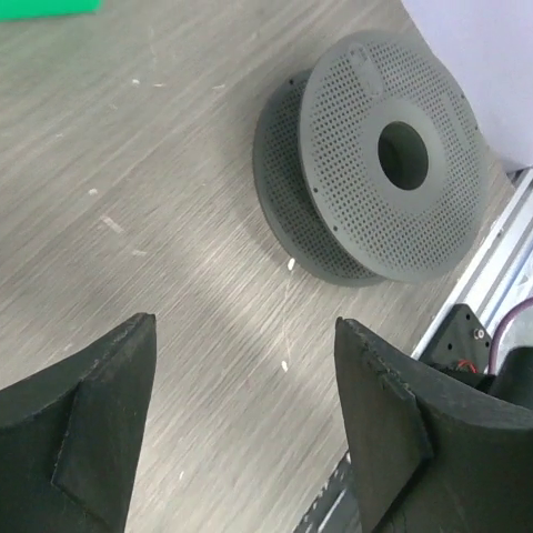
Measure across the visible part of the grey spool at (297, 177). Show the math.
Actual size: about 16.5 cm
Edge pixels: (269, 98), (335, 283)
Apparent size = sqrt((335 - 269)^2 + (283 - 98)^2) = 196 px
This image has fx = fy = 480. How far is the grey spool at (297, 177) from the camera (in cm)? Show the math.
Depth = focal length * actual size / apparent size = 480 * 16.5 / 196 = 40.4 cm
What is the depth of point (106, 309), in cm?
32.1
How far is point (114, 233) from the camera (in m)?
0.33
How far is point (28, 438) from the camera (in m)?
0.07
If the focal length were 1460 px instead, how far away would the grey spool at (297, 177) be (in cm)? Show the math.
Depth = focal length * actual size / apparent size = 1460 * 16.5 / 196 = 122.9 cm
